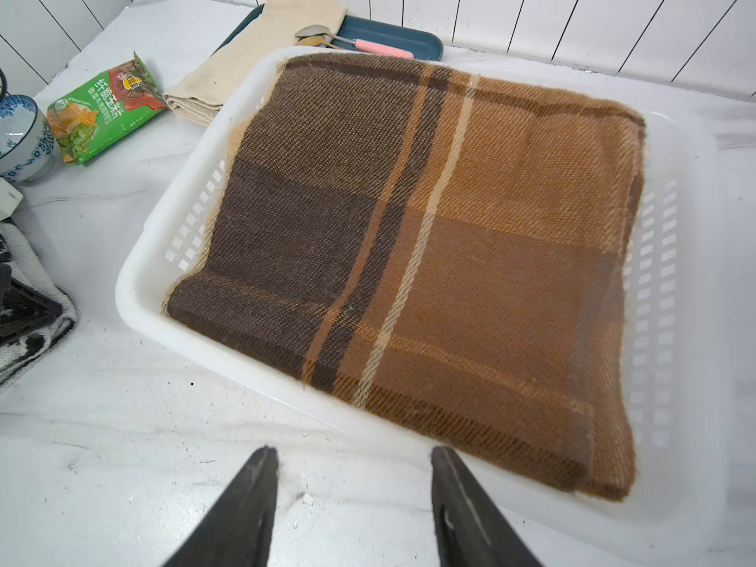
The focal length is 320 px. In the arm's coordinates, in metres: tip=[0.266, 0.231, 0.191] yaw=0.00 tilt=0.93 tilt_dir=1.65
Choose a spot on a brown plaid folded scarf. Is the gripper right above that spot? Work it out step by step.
Brown plaid folded scarf: at (427, 236)
Where the gripper would land: (380, 457)
Error right in the image ≈ 0.037 m
Error up in the image ≈ 0.121 m
Image right, in the arm's axes = (cos(yaw), sin(yaw)) = (cos(0.00), sin(0.00)) = (1.000, 0.000)
Image up, in the arm's axes = (-sin(yaw), cos(yaw)) = (0.000, 1.000)
Move = error right × image right + error up × image up = 0.037 × (1.000, 0.000) + 0.121 × (0.000, 1.000) = (0.037, 0.121) m
Target = tip + move = (0.266, 0.231) + (0.037, 0.121) = (0.303, 0.352) m
Length of the move = √(0.037² + 0.121²) = 0.127 m
Lined up (within 0.02 m)? 0.127 ≥ 0.02, so no
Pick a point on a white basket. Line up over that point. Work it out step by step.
White basket: at (148, 275)
Where the gripper would land: (380, 457)
Error right in the image ≈ -0.165 m
Error up in the image ≈ 0.111 m
Image right, in the arm's axes = (cos(yaw), sin(yaw)) = (cos(0.00), sin(0.00)) = (1.000, 0.000)
Image up, in the arm's axes = (-sin(yaw), cos(yaw)) = (0.000, 1.000)
Move = error right × image right + error up × image up = -0.165 × (1.000, 0.000) + 0.111 × (0.000, 1.000) = (-0.165, 0.111) m
Target = tip + move = (0.266, 0.231) + (-0.165, 0.111) = (0.101, 0.342) m
Length of the move = √((-0.165)² + 0.111²) = 0.199 m
Lined up to begin with (within 0.02 m)? 0.199 ≥ 0.02, so no
